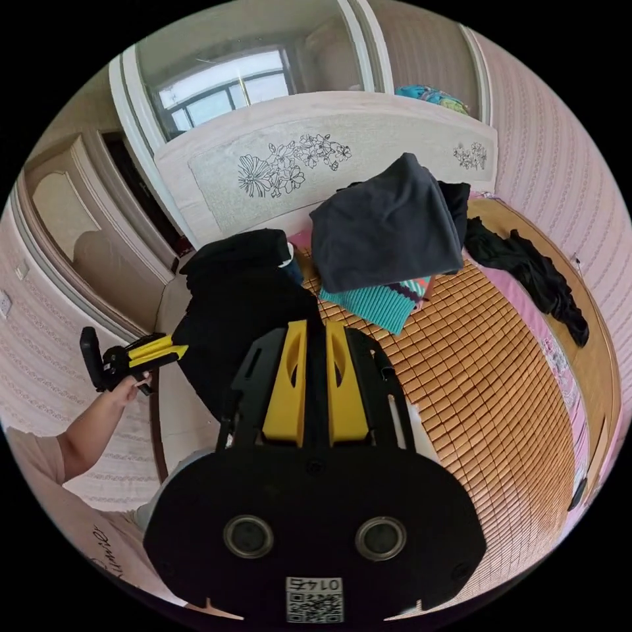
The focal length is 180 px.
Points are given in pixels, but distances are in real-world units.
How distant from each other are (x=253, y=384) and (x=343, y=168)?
0.712 meters

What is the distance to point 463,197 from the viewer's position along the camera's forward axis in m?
0.183

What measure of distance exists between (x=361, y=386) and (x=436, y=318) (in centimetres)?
41.5

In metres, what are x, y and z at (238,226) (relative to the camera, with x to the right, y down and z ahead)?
(-0.279, -0.342, 0.568)

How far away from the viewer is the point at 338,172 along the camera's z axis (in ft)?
1.672

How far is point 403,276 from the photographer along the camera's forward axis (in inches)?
11.49

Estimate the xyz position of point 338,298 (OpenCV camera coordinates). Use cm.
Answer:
(5.1, -5.8, 43.9)

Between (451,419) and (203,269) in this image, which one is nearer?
(451,419)

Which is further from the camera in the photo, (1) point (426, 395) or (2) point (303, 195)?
(2) point (303, 195)

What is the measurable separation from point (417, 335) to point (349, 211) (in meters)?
0.300

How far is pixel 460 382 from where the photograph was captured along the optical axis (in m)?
0.307

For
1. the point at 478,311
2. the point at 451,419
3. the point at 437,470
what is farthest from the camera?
the point at 478,311

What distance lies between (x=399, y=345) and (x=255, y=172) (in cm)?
64.3

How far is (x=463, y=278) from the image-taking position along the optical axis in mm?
429

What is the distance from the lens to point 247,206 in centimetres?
52.4

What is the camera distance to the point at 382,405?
2.60 inches

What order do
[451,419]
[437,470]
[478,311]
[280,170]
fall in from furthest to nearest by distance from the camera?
[280,170]
[478,311]
[451,419]
[437,470]

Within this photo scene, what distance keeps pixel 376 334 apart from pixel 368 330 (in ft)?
0.063

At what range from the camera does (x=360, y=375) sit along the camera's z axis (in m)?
0.079

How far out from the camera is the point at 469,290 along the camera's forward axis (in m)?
0.408

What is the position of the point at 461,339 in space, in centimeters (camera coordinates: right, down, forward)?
(33.7, 3.9, 35.1)

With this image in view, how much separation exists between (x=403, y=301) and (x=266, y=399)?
1.160 feet

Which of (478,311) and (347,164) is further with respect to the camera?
(347,164)
